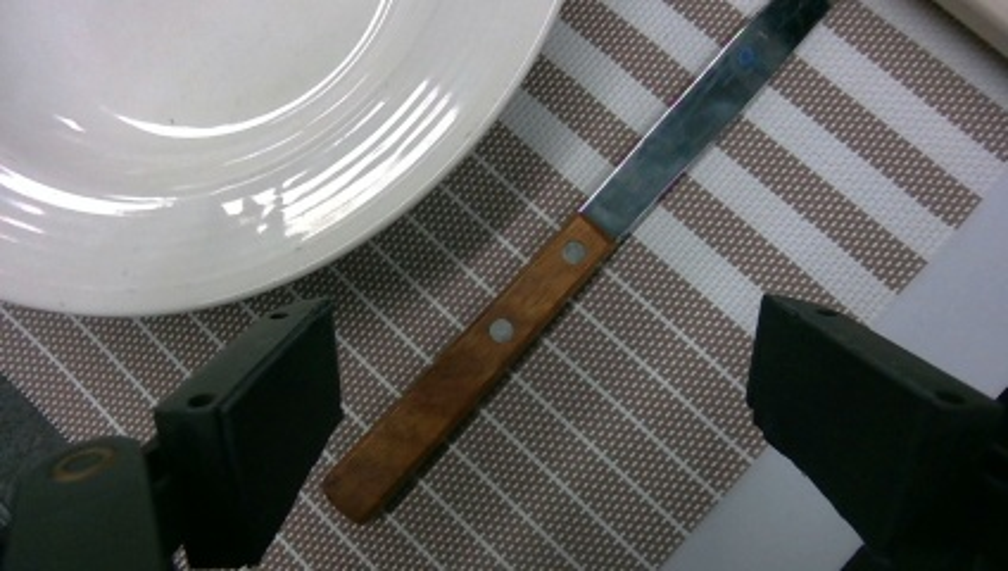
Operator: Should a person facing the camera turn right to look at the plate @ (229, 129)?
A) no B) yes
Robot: B) yes
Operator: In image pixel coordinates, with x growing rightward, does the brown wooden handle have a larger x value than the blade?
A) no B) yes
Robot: A) no
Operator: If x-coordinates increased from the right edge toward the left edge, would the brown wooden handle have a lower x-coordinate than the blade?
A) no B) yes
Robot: A) no
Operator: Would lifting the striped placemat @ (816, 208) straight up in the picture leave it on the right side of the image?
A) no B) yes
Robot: B) yes
